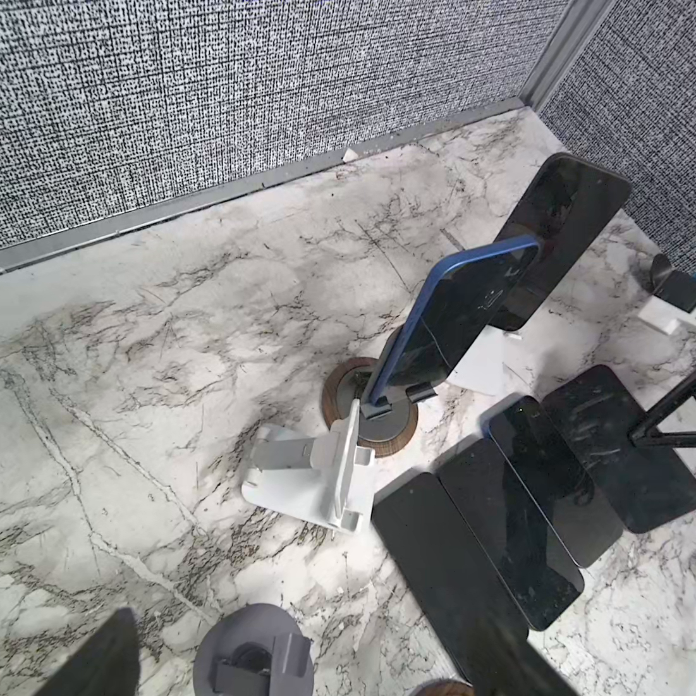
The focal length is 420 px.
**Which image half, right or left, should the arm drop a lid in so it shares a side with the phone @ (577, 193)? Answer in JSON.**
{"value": "right"}

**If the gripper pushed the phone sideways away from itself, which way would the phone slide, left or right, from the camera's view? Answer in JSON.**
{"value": "right"}

